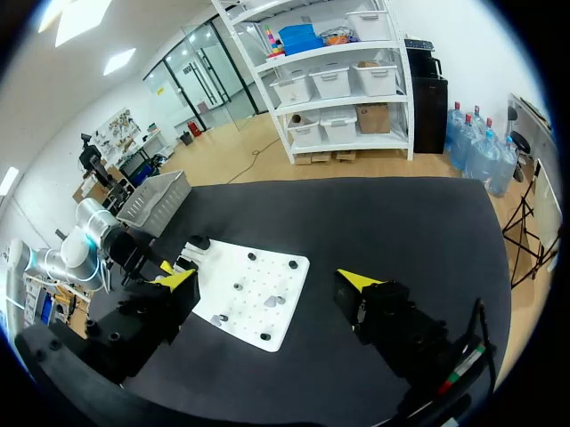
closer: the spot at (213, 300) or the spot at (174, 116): The spot at (213, 300)
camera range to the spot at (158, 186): 0.7 m
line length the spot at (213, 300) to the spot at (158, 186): 0.6 m
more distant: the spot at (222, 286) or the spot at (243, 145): The spot at (243, 145)
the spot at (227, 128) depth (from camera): 3.5 m
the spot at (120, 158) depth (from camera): 2.9 m
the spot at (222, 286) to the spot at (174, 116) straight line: 4.8 m
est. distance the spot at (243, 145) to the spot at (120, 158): 2.8 m
